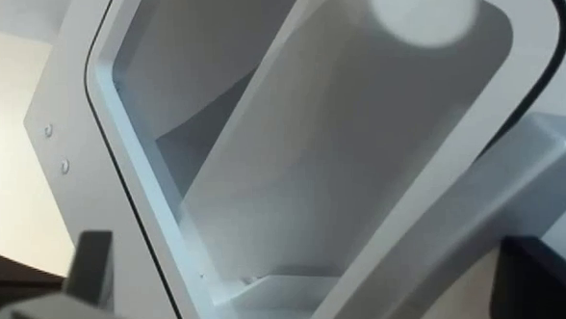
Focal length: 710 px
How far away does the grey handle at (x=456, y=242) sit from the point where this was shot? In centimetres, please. 15.9 cm
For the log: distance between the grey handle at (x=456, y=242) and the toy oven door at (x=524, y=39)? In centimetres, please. 5.4 cm
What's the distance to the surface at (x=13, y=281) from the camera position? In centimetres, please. 158.1 cm
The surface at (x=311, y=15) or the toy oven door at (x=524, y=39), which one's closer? The toy oven door at (x=524, y=39)
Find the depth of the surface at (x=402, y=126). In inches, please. 12.9 in
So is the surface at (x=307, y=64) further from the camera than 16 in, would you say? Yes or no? No
